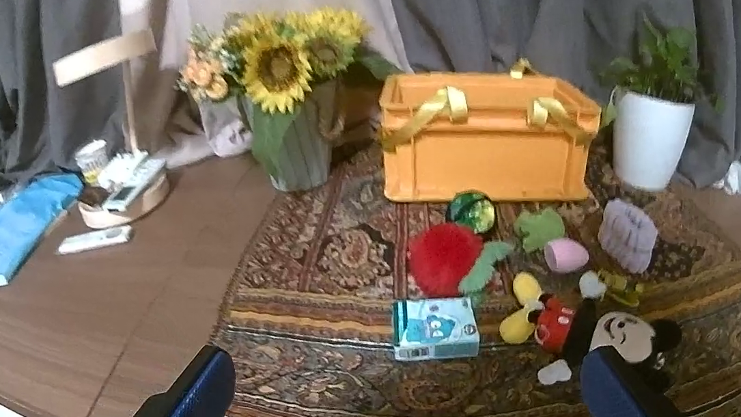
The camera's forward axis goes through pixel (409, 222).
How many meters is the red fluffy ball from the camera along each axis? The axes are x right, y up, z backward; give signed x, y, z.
(0.034, -0.024, -0.396)
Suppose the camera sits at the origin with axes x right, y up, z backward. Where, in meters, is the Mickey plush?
(0.151, -0.086, -0.318)
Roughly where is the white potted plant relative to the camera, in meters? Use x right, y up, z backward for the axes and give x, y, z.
(0.375, 0.155, -0.555)
